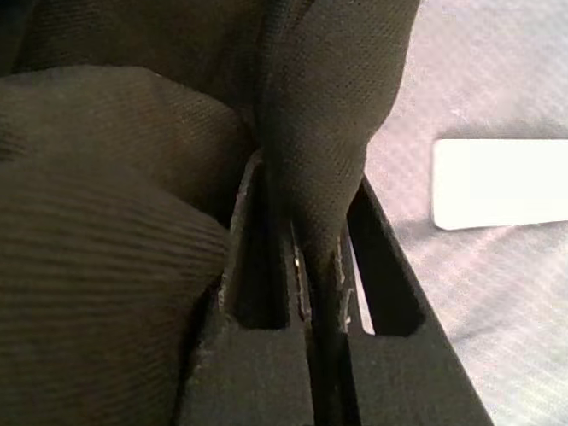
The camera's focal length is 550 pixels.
[request] How far away from the viewer does pixel (462, 96) sit? Report lengths in centimeters. Return JSON.
[reply] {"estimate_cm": 30.4}
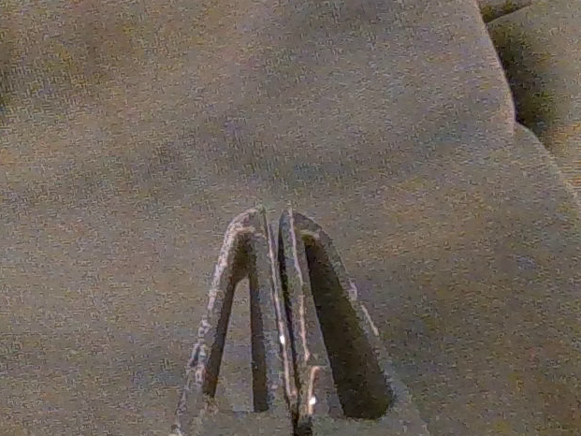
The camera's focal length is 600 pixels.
[request] How far away from the viewer does pixel (67, 74) sit? Report lengths in centimeters. Return JSON.
[reply] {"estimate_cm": 15.1}
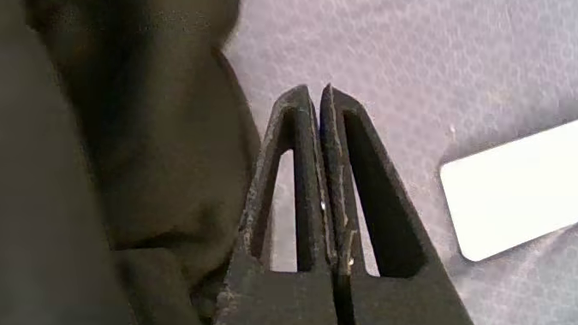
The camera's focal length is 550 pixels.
[request] How far away from the viewer does pixel (471, 111) sit? Report lengths in centimeters. Return JSON.
[reply] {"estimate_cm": 27.6}
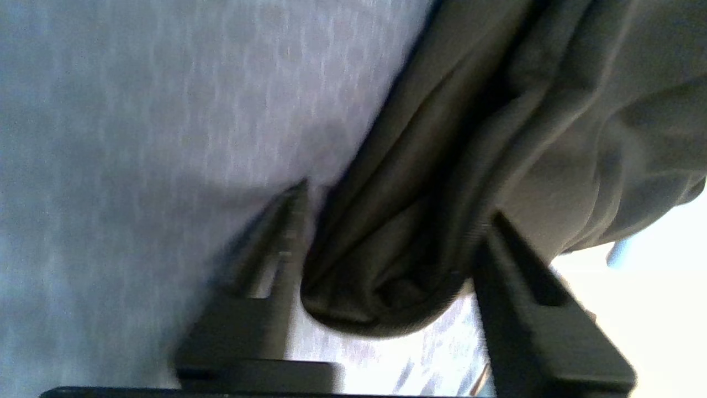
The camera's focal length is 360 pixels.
[request] How far away from the viewer does pixel (107, 121) sit? Report lengths in centimeters. Return JSON.
[reply] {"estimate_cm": 6.9}
